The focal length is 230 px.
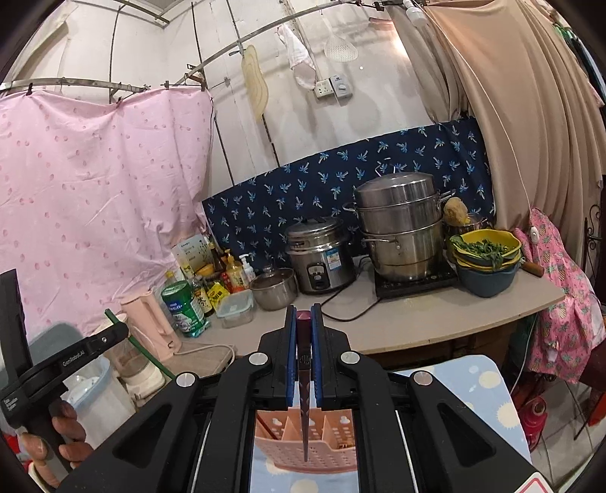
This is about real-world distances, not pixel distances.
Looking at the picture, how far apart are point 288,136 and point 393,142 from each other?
52.4 centimetres

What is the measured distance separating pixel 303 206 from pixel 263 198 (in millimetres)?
204

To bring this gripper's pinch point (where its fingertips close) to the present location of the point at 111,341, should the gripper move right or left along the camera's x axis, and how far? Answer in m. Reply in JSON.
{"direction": "left", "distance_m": 0.194}

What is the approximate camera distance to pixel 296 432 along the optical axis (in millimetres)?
316

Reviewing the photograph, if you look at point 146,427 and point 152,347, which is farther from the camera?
point 152,347

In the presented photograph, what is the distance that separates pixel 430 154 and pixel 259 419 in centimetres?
109.4

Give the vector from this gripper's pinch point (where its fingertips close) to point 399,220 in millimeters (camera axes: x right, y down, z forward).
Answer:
(271, -136, 502)

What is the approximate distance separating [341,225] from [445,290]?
0.45 metres

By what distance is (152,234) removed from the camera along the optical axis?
0.89m

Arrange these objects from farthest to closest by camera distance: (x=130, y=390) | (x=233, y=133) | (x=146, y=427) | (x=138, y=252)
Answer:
(x=233, y=133) > (x=138, y=252) > (x=130, y=390) > (x=146, y=427)

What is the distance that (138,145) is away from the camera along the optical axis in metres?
0.80

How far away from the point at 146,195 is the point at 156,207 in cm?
7.9

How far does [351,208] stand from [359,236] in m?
0.14

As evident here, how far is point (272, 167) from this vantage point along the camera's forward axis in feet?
3.80

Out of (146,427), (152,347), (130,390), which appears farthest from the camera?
(152,347)

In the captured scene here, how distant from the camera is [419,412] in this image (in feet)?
0.17

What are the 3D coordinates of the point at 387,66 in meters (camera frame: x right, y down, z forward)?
(0.414, -0.942, 0.839)

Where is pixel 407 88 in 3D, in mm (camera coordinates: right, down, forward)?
(507, -822, 861)

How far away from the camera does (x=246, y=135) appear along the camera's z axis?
1.13m

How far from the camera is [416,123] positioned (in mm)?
919

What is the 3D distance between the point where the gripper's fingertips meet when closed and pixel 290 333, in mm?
34

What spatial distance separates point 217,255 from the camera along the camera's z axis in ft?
3.65

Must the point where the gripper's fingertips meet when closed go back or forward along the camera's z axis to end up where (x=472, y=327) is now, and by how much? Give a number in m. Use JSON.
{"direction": "forward", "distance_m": 0.338}

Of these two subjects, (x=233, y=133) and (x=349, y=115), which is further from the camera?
(x=233, y=133)

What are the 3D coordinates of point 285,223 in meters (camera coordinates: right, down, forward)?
(-0.092, -0.151, 1.144)

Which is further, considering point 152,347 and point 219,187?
point 219,187

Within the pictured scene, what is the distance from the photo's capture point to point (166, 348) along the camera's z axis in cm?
66.3
